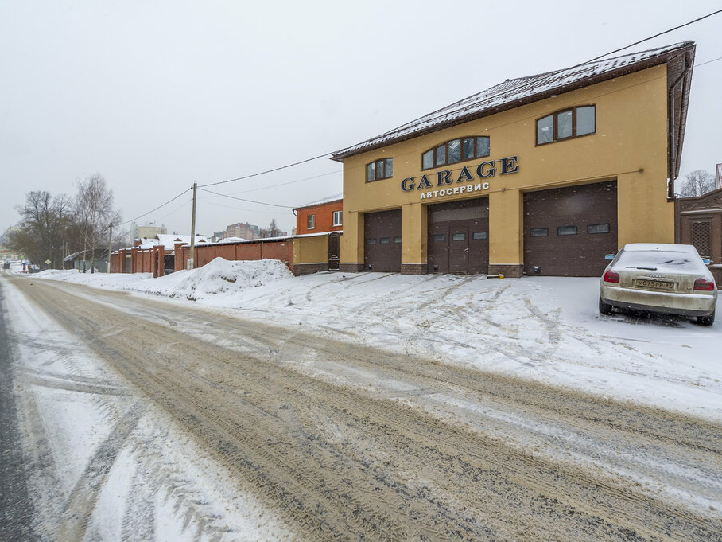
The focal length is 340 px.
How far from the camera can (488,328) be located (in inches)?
257

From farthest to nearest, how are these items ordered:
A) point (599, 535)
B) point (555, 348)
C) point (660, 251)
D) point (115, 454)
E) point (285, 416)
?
1. point (660, 251)
2. point (555, 348)
3. point (285, 416)
4. point (115, 454)
5. point (599, 535)

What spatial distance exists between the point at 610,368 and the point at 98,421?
549 centimetres

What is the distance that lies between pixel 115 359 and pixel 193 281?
11416 millimetres

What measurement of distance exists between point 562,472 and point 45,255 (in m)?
82.5

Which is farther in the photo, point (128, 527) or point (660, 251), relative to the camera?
point (660, 251)

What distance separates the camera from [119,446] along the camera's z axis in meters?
2.51

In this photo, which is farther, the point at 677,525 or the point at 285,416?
the point at 285,416

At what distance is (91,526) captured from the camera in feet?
5.71

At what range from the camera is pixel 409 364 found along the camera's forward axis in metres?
4.41

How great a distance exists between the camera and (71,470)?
2250 millimetres

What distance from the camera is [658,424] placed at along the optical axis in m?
2.77

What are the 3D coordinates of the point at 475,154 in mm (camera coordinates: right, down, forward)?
(4744, -4850, 14109)

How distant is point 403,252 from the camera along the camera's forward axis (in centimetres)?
1604

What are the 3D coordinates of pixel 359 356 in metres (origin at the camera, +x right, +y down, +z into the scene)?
(-0.02, 1.21, 4.80)

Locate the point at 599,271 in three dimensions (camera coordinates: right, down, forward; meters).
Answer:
(8.20, 0.00, 11.62)

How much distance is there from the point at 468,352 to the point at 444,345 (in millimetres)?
475

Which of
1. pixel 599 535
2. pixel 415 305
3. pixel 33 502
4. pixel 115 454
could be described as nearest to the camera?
pixel 599 535

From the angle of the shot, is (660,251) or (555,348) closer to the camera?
(555,348)

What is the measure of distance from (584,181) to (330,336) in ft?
35.1

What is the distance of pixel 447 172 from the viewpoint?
47.9 feet

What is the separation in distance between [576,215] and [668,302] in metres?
7.12

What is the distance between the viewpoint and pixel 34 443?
2611 mm
